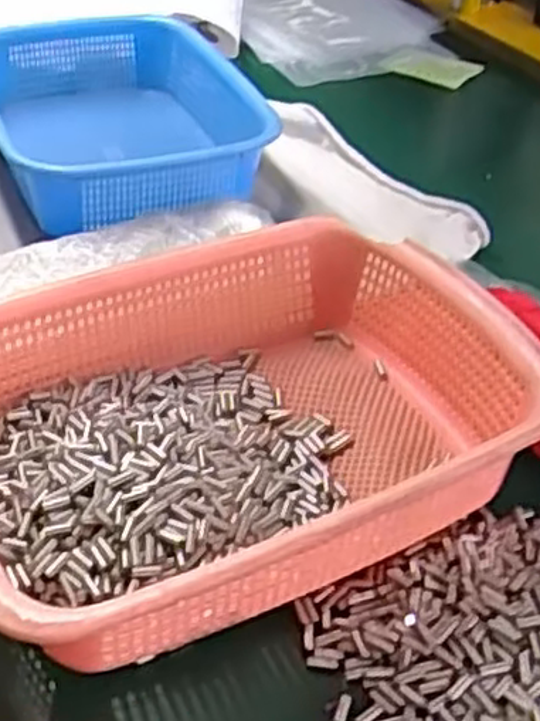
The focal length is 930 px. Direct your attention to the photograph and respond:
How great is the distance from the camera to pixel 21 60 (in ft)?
2.672

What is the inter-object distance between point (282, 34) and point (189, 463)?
697 millimetres

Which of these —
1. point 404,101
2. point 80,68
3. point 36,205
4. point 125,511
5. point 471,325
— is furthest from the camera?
point 404,101

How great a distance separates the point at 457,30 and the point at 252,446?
0.719 m

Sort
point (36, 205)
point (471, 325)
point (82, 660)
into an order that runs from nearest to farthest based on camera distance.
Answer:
point (82, 660)
point (471, 325)
point (36, 205)

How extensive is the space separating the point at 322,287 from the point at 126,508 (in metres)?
0.212

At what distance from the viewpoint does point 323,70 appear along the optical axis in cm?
94.0

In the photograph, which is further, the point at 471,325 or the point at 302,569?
the point at 471,325

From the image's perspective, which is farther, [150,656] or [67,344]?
[67,344]

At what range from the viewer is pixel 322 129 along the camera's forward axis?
0.797 metres

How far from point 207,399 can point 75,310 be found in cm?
9.1

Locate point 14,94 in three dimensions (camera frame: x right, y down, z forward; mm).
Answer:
(-235, -244, 828)

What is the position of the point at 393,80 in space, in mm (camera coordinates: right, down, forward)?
(126, -286, 934)

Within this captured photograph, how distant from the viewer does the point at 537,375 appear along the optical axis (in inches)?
17.80

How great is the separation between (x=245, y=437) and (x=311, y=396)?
0.059 m

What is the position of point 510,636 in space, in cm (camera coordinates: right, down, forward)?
(10.4, 11.9, 41.5)

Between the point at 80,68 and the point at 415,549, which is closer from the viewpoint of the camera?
the point at 415,549

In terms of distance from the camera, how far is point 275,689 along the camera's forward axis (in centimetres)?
41.5

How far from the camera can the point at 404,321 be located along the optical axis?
21.85 inches

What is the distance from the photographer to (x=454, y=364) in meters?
0.527

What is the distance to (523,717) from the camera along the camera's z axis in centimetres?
39.4

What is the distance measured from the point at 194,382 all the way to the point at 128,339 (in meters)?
0.046

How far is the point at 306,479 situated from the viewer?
48.9 cm
